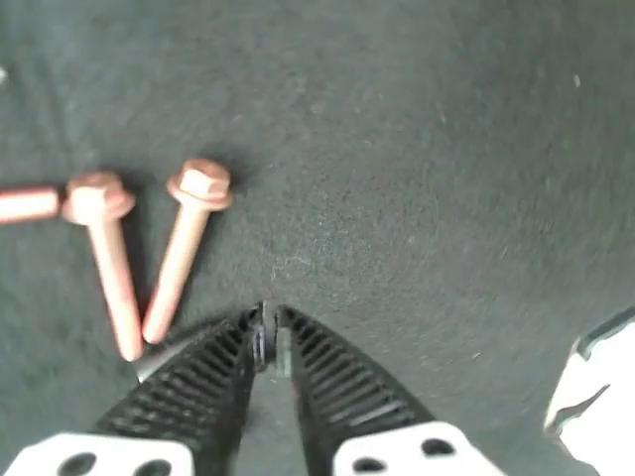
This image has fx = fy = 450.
What is the distance between the camera and the spot at pixel [589, 143]? It's 17.8cm away.
whats closer to the camera the spot at pixel [509, 446] or the spot at pixel [125, 222] I'd say the spot at pixel [125, 222].
Guess how far the spot at pixel [368, 27] is from the lens. Its depth is about 13.9cm.
Find the distance between the spot at pixel [261, 400] and the camera. It's 21.0cm away.
The spot at pixel [523, 70] — depth? 15.7cm or so.
Find the real distance, not the image one, between the spot at pixel [523, 70] and the spot at pixel [509, 446]. 22.8cm or so.
how far is the spot at pixel [125, 222] from the spot at pixel [368, 27] in real life approx 10.2cm
